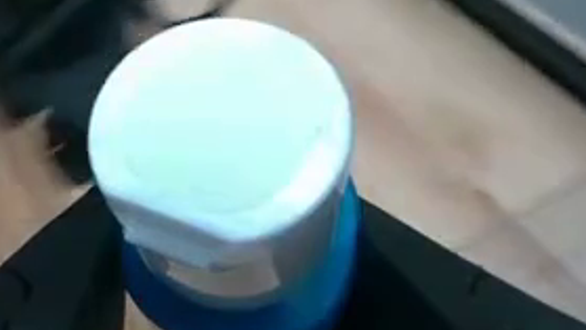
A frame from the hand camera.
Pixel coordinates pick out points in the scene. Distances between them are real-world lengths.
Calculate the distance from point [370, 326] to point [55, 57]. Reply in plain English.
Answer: My estimate is 16.7 cm.
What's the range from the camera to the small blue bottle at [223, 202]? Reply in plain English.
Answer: The depth is 6.6 cm.
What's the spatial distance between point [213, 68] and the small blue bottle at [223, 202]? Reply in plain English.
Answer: 1.5 cm
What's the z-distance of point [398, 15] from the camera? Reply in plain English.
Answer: Looks like 55.6 cm.
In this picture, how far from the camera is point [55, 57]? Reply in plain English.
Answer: The camera is 21.8 cm from point [55, 57].
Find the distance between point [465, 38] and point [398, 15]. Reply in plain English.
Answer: It comes to 5.3 cm.
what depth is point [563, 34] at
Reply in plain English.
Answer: The camera is 52.3 cm from point [563, 34].
